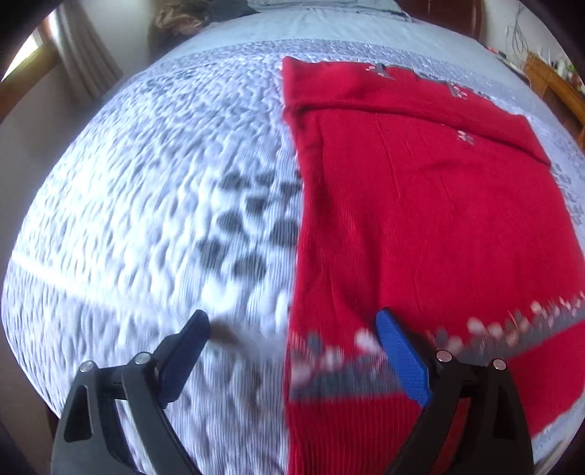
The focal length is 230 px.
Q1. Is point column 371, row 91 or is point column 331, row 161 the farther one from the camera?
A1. Point column 371, row 91

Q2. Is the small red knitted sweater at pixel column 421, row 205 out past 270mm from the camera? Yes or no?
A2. No

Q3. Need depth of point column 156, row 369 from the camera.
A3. 61mm

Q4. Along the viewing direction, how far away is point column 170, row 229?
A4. 146mm

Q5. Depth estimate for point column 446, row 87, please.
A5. 267mm

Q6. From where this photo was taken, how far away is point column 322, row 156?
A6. 169mm

